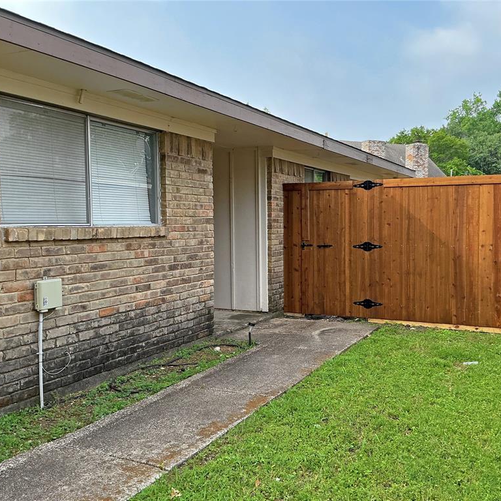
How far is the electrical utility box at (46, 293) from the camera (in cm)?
420.4
